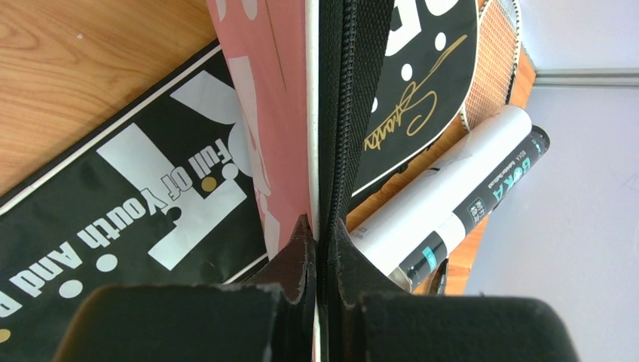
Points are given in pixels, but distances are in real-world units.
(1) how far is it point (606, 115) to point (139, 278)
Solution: 84.9 centimetres.
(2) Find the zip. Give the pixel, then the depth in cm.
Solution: (340, 136), 10.8 centimetres
